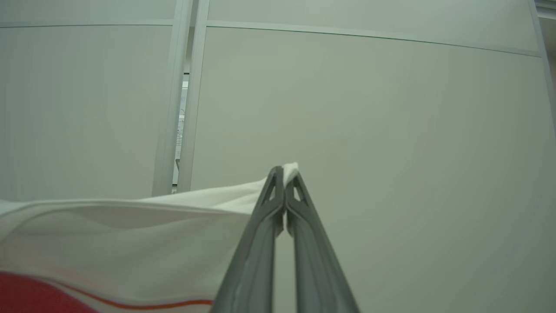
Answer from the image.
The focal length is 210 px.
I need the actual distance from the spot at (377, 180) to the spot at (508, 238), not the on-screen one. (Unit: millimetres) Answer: 317 mm
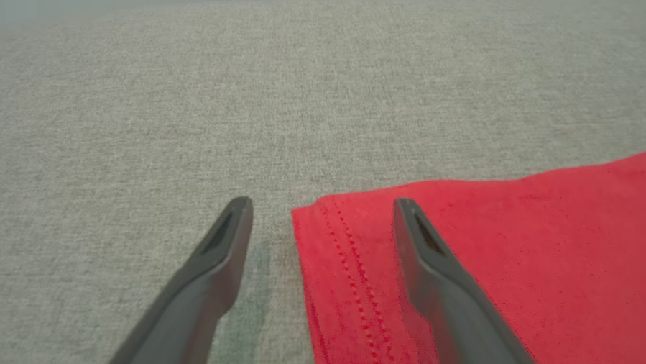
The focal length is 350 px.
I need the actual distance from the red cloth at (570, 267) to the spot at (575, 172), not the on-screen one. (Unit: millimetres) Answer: 43 mm
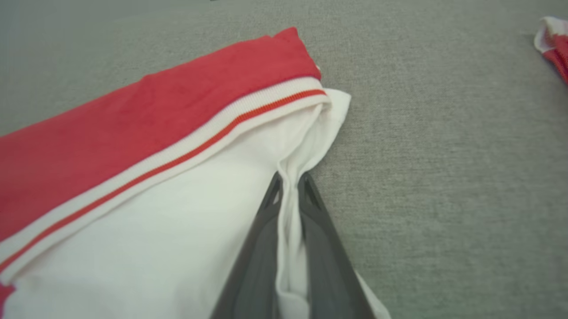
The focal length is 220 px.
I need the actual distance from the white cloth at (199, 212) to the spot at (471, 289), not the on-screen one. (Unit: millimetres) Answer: 111 mm
